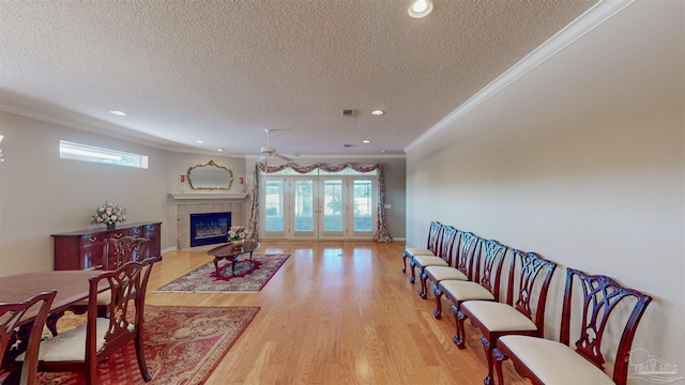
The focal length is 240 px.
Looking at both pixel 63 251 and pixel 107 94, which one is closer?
pixel 107 94

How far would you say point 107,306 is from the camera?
213 cm

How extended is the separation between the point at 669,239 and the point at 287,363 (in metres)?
2.57

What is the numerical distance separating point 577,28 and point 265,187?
687 centimetres

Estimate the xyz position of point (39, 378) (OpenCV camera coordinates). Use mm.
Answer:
(-2392, 1464, 1877)

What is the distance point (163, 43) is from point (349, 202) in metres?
5.79

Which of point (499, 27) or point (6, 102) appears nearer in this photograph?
point (499, 27)

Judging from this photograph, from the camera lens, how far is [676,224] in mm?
1148

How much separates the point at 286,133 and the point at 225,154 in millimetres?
3226

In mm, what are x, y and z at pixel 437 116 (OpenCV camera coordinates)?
(1400, -1131, 3520)

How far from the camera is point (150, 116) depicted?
344 centimetres

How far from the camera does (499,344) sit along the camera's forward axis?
164 centimetres

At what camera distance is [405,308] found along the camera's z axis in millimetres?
2986

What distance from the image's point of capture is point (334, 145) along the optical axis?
571cm

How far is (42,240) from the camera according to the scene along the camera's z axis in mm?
3385

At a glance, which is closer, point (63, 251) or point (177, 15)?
point (177, 15)

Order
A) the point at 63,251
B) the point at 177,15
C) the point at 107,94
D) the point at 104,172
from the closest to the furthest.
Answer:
1. the point at 177,15
2. the point at 107,94
3. the point at 63,251
4. the point at 104,172

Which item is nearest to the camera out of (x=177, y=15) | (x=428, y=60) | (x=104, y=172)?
(x=177, y=15)

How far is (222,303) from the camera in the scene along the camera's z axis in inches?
124

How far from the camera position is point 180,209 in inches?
238

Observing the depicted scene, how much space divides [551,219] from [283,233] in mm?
6420

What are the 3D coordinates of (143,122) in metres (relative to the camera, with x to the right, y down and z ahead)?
(-3.12, -1.10, 3.75)

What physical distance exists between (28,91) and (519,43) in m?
4.86
